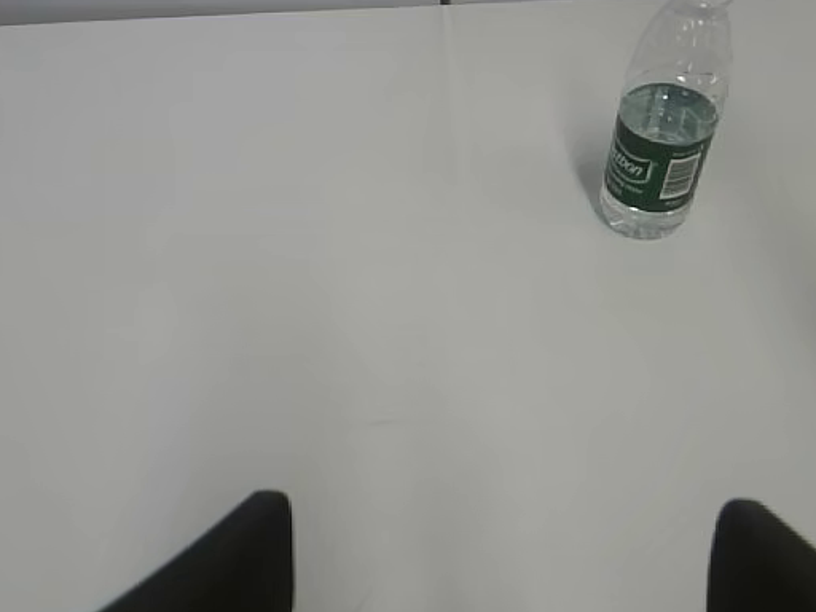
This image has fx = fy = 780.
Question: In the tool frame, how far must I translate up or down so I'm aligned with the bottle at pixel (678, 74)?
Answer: Up: 4.7 cm

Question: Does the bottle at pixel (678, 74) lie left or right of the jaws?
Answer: Right

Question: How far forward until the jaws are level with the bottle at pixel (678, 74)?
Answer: 34.3 cm

